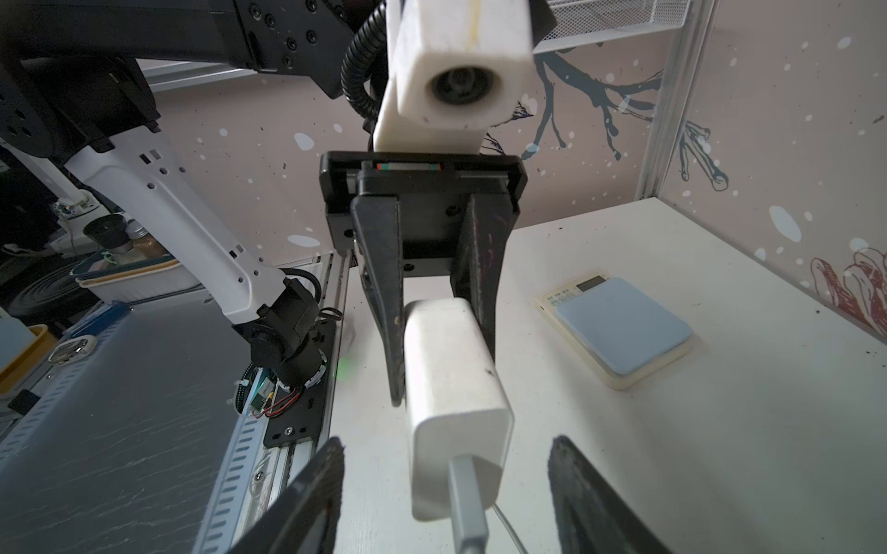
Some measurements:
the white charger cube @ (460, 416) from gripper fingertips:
1.4 centimeters
